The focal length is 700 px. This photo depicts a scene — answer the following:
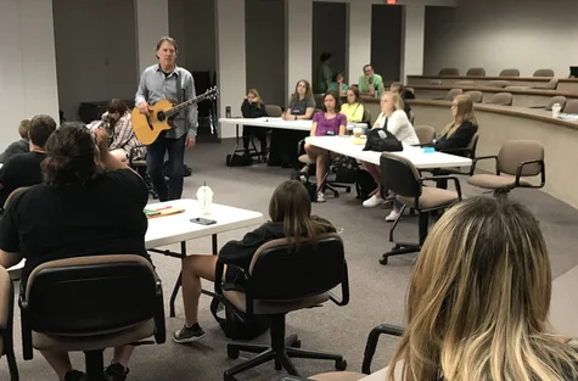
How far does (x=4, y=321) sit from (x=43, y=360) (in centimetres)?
131

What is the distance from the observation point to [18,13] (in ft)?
35.0

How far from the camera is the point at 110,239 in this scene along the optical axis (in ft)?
9.24

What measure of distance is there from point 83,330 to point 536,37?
16.2 metres

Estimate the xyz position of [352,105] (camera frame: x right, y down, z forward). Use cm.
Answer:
(79, -106, 884)

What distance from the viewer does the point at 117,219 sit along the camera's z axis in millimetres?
2824

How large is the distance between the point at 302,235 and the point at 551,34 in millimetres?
15196

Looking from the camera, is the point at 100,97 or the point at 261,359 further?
the point at 100,97

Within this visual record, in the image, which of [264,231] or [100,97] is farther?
[100,97]

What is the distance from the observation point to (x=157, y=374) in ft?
11.4

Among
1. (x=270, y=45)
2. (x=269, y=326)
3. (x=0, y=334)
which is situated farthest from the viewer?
(x=270, y=45)

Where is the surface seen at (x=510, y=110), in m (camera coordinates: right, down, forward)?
(2.80, -1.01, 9.01)

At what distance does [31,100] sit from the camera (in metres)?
11.0

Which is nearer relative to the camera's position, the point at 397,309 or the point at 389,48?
the point at 397,309

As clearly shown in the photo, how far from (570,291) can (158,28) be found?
10.9m

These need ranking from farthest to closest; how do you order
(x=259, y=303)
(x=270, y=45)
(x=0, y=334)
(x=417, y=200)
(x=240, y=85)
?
1. (x=270, y=45)
2. (x=240, y=85)
3. (x=417, y=200)
4. (x=259, y=303)
5. (x=0, y=334)

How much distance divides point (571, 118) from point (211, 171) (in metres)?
4.47

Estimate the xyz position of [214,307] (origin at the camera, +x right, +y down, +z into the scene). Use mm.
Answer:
(-426, 670, 4011)

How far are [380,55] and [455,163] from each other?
522 inches

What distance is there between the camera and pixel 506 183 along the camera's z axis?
6.32 m

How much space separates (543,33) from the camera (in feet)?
54.8

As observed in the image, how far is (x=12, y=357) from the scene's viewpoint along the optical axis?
97.1 inches

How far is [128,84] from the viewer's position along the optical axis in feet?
47.4
